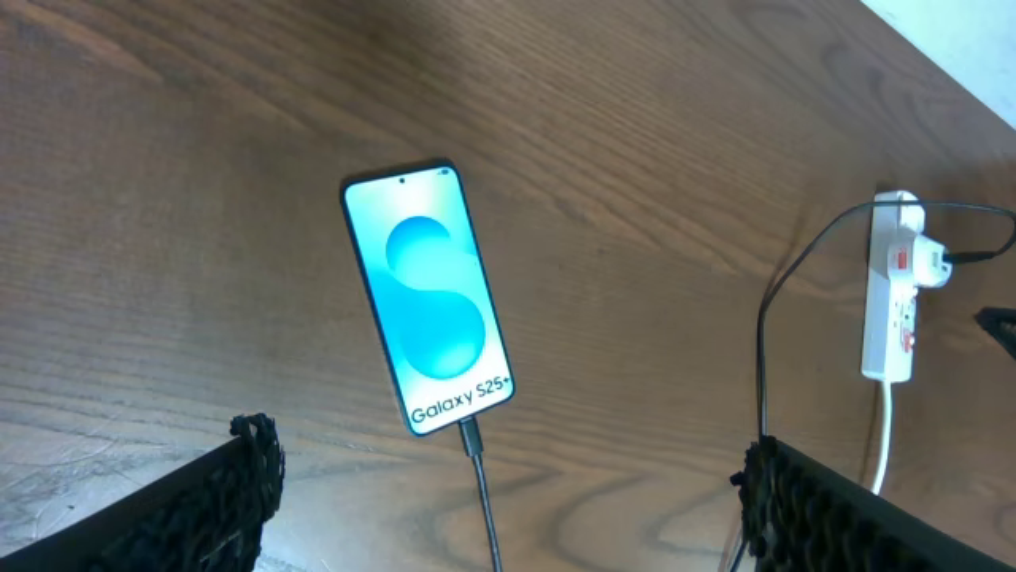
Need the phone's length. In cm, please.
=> 16.0
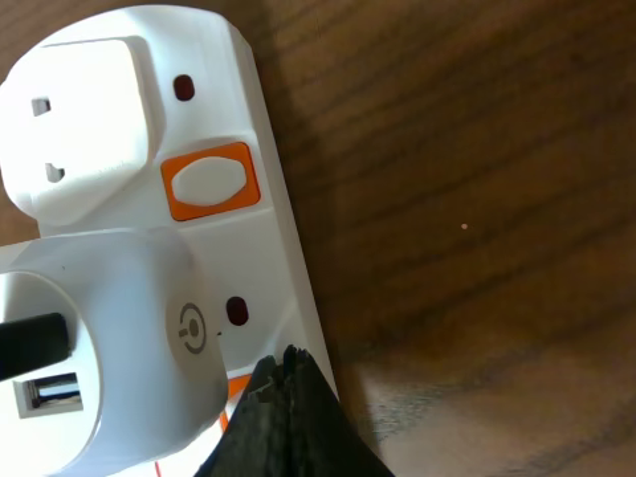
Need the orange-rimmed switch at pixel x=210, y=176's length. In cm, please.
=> 2.2
